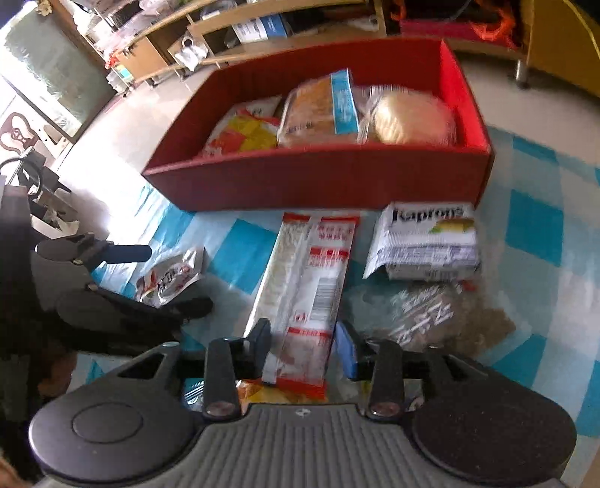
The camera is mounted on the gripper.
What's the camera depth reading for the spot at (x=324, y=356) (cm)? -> Approx. 16.1 cm
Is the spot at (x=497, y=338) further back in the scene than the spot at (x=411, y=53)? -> No
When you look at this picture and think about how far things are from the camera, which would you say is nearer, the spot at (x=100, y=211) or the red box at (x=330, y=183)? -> The red box at (x=330, y=183)
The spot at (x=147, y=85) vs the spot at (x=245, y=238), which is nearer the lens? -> The spot at (x=245, y=238)
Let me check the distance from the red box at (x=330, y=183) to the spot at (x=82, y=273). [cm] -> Approx. 19.5 cm
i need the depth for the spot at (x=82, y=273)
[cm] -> Approx. 16.1 cm
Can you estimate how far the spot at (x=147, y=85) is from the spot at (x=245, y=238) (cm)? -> Approx. 193.8 cm
